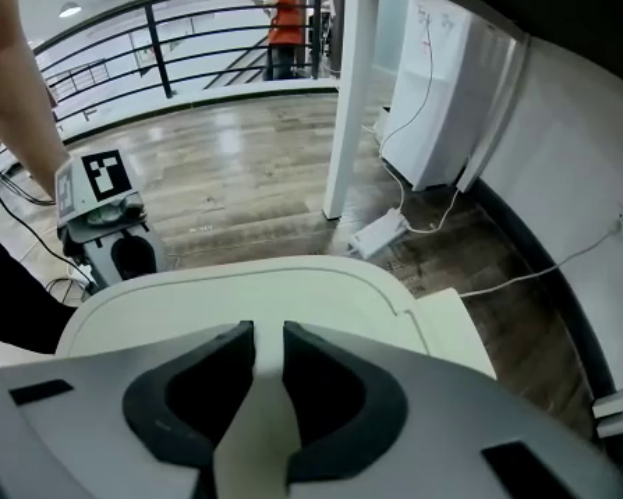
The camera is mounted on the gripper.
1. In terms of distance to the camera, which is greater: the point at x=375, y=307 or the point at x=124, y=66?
point at x=124, y=66
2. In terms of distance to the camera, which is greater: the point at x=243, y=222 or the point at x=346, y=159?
point at x=243, y=222
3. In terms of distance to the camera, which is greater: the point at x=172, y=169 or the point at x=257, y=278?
point at x=172, y=169
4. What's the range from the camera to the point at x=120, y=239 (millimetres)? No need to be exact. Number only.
182
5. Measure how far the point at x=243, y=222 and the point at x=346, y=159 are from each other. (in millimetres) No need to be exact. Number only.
395
